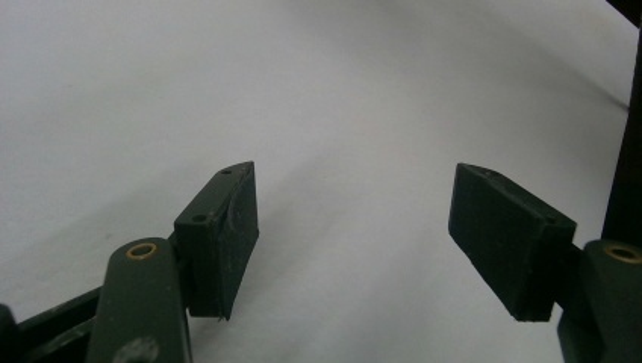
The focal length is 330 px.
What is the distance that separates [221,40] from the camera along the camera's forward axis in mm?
172

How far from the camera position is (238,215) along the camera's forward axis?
0.08m

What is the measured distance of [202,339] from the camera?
0.11m

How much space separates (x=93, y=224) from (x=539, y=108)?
300mm

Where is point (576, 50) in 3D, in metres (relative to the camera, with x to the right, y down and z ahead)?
(0.256, -0.132, 0.327)

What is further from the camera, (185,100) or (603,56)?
(603,56)

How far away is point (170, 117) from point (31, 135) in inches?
1.89

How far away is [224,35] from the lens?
0.571 ft

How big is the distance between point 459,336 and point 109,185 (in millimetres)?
159

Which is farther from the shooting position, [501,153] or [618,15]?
[618,15]

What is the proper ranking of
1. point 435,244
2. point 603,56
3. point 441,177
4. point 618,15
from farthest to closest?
point 618,15 > point 603,56 > point 441,177 > point 435,244

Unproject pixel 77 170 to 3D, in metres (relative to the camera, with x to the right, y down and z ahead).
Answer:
(-0.090, -0.004, 0.120)

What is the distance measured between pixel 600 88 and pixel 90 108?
40.4 centimetres

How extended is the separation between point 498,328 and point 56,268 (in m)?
0.18

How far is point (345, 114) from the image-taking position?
7.12 inches

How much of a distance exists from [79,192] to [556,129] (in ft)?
1.00

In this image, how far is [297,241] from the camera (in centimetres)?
13.9

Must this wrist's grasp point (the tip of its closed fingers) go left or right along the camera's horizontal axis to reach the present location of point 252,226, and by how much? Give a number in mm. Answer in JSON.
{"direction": "left", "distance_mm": 30}

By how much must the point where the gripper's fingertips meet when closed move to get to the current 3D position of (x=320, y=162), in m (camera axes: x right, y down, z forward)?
(-0.010, -0.011, 0.049)

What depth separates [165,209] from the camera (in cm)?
12.5

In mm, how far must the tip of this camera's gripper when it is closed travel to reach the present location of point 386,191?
61

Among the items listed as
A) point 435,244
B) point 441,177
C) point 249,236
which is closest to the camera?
point 249,236

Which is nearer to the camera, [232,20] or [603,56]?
[232,20]

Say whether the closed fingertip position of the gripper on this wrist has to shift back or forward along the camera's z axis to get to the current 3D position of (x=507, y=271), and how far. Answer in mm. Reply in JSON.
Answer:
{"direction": "back", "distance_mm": 32}

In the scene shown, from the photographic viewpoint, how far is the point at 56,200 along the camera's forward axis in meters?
0.11

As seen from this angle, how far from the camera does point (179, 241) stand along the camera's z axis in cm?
6.8

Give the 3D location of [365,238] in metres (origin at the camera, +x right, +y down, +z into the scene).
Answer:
(0.020, 0.026, 0.152)
